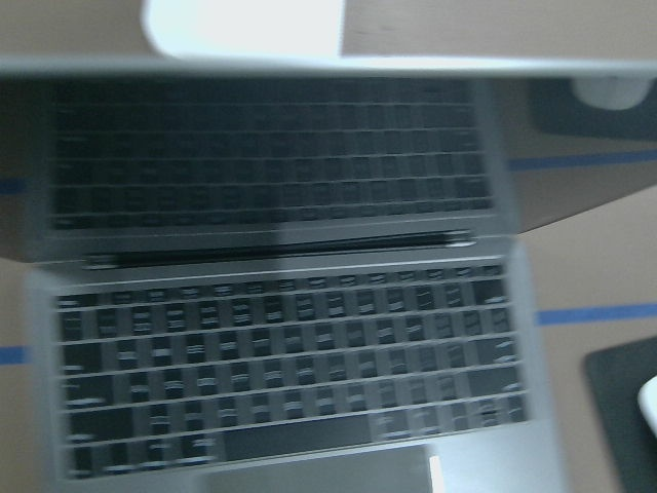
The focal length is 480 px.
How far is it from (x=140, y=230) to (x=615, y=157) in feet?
0.72

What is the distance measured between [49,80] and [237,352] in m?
0.20

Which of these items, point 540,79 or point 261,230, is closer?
point 540,79

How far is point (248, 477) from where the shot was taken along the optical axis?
27.6cm

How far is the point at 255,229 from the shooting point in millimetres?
260

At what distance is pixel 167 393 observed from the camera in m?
0.28

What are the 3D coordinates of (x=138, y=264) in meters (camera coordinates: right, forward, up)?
(-0.112, 0.282, -0.010)

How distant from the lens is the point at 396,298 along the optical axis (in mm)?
298

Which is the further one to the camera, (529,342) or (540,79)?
(529,342)

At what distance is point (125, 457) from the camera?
27.2 centimetres

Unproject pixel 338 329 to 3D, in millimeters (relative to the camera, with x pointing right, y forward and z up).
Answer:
(6, 291, -49)

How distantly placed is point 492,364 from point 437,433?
55 millimetres

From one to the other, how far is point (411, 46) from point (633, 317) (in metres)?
0.24

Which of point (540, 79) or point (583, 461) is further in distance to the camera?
point (583, 461)

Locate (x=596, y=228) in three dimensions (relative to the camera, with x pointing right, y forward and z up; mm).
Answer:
(184, 326, 14)

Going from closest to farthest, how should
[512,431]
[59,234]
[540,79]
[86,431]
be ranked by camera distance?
[540,79] < [59,234] < [86,431] < [512,431]

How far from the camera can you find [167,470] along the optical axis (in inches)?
10.74

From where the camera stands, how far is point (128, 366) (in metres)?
0.28

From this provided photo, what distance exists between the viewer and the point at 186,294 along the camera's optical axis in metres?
0.28

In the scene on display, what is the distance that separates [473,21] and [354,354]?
24.4 centimetres

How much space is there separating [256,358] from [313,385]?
38mm

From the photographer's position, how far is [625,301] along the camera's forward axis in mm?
323

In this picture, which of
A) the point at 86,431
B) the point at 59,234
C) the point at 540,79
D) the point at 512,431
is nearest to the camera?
the point at 540,79
